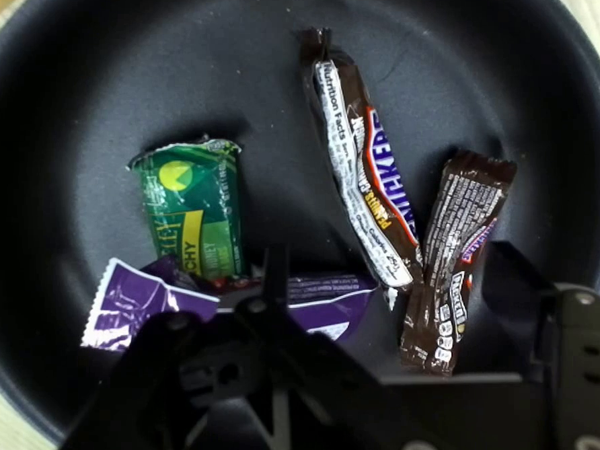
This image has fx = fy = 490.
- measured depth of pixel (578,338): 9.6 centimetres
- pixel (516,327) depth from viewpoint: 13.5 centimetres
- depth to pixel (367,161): 22.8 centimetres
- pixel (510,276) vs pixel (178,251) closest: Pixel (510,276)
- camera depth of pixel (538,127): 23.0 centimetres
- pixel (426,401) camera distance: 8.9 centimetres
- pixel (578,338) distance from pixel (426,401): 3.3 centimetres
